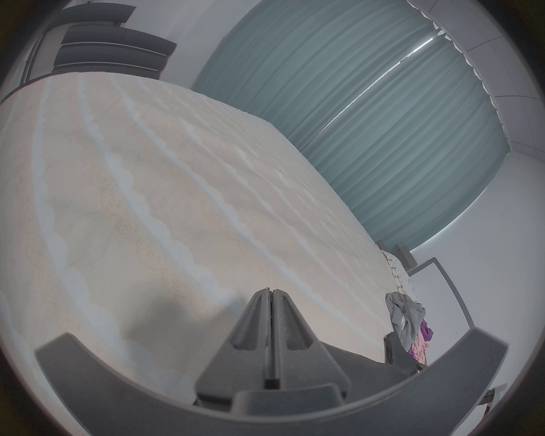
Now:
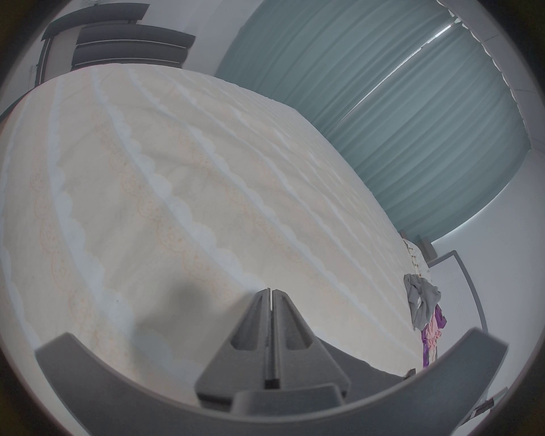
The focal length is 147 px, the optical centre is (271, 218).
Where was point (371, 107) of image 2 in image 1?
[347, 121]
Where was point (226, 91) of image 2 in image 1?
[186, 103]
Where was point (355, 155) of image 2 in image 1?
[331, 169]
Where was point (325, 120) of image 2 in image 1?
[300, 135]
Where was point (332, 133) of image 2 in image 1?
[308, 148]
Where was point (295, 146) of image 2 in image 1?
[260, 166]
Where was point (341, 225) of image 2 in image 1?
[313, 262]
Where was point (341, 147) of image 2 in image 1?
[317, 161]
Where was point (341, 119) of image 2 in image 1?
[317, 133]
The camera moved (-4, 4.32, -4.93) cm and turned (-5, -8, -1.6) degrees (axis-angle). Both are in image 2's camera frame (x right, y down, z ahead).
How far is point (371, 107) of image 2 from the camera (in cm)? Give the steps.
Match in image 1: (347, 121)
Lens distortion: too large to triangulate
Depth by eye ≈ 99.9 cm
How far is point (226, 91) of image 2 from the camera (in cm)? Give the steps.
Match in image 1: (186, 103)
Lens distortion: too large to triangulate
Depth by eye ≈ 34.3 cm
